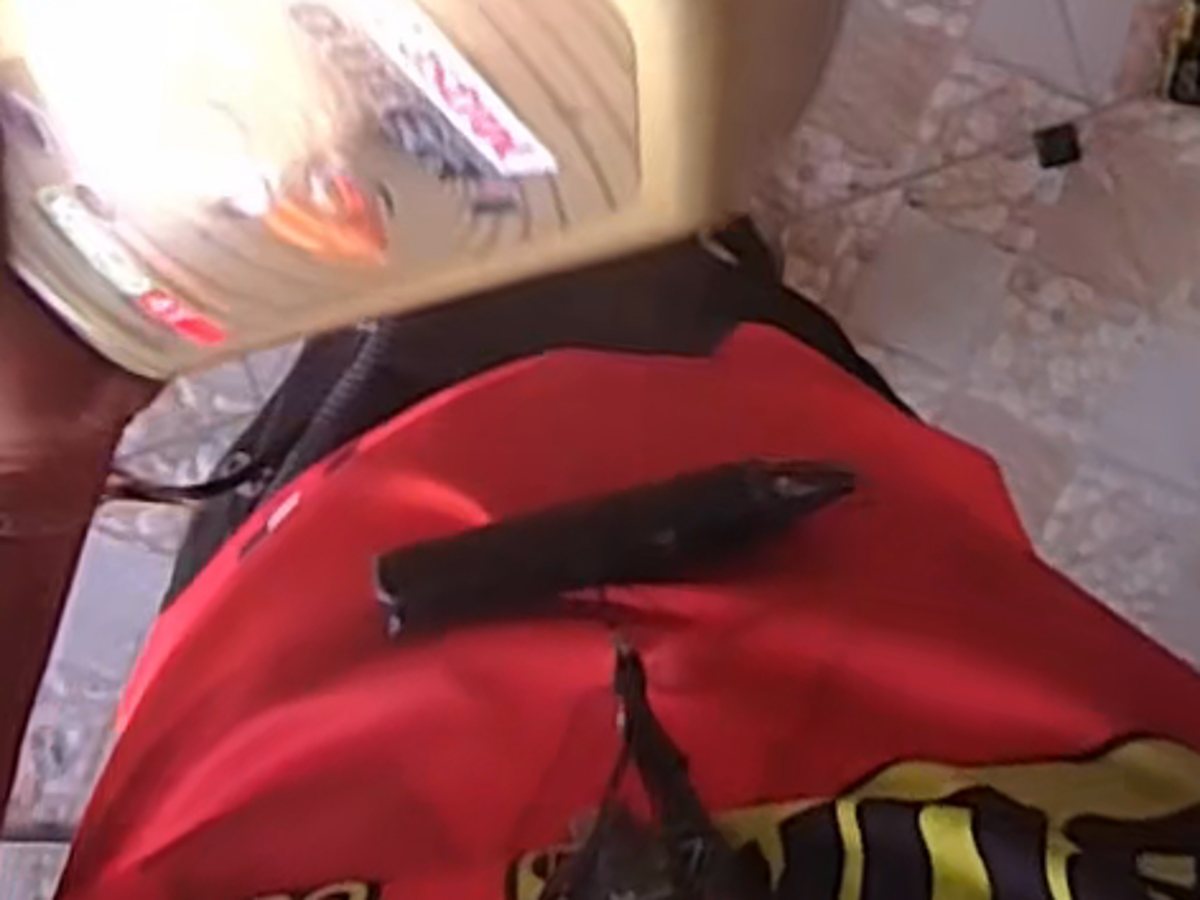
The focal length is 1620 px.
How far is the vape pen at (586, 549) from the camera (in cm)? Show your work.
Opposite edges: (377, 599), (856, 487)
Real span across the line of sight ≈ 11.8 cm
Span in pixels = sqrt((856 - 377)^2 + (599 - 487)^2) = 492 px
Depth = focal length * real span / span in pixels = 1620 * 11.8 / 492 = 38.9 cm
